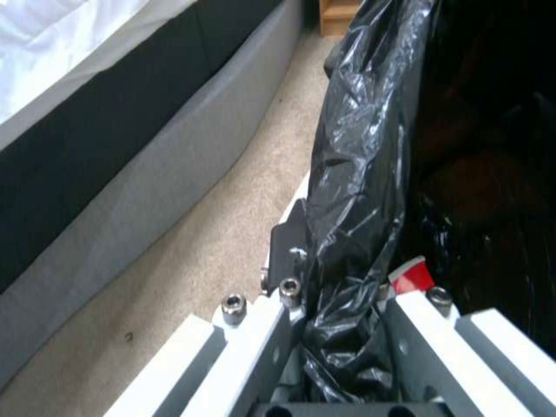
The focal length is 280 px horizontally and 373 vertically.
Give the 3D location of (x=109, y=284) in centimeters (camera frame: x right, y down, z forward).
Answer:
(-35.6, 11.3, 59.5)

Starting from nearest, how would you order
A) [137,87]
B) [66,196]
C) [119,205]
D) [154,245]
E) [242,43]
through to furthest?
1. [66,196]
2. [137,87]
3. [119,205]
4. [154,245]
5. [242,43]

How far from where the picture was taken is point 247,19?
0.738 metres

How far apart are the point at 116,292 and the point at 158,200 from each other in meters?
0.164

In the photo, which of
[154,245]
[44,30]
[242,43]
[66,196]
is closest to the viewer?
[44,30]

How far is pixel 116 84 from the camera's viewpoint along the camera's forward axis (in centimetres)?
44.1

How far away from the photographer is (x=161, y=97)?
0.537 metres

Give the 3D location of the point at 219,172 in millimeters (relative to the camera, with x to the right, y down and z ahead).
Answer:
(-150, -78, 727)

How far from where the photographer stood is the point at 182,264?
59.4 cm

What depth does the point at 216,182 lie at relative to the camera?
73.1 centimetres

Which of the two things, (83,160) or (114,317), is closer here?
(83,160)

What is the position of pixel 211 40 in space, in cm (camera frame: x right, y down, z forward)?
(-15.1, -29.1, 63.5)

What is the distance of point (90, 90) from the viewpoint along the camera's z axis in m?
0.402

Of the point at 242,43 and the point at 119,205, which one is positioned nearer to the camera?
the point at 119,205

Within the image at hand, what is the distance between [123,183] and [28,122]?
205mm

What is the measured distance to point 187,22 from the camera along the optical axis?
55.8 centimetres

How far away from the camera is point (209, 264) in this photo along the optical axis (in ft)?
1.907

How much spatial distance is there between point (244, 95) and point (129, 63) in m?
0.327

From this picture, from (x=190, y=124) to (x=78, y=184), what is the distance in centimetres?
23.8

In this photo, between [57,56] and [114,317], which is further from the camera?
[114,317]

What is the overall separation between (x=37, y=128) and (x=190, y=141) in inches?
11.46

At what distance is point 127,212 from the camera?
1.850 feet

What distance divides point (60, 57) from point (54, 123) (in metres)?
0.067
